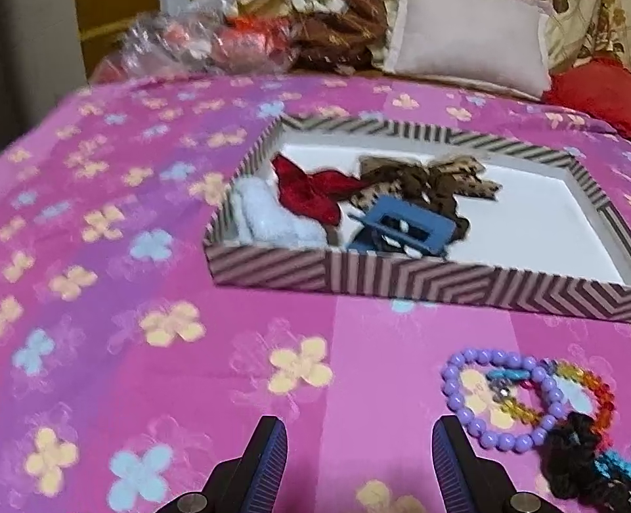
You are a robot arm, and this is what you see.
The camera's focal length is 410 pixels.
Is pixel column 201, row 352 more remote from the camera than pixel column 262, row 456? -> yes
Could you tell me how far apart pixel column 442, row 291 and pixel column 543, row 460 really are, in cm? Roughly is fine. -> around 12cm
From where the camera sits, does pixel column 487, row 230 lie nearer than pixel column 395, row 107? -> yes
